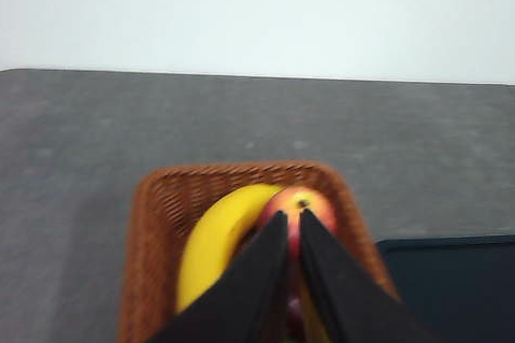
Compute the x-y correction (tool frame, no approach) needed to point the gripper at the banana at (215, 236). Answer: left: 6.7 centimetres, down: 17.4 centimetres
What is the forward (approach-axis) distance from the jaw tips to the brown wicker basket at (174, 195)? Answer: 29.9 centimetres
In the direction the fingers point, how far is the red apple at (297, 198) ahead of the jaws? Answer: 26.5 centimetres
Compared with the jaws, is the brown wicker basket on the left or the right? Answer: left
In the approach direction, what's the distance between the fingertips and the banana at (215, 236)? Answer: 24.1 centimetres
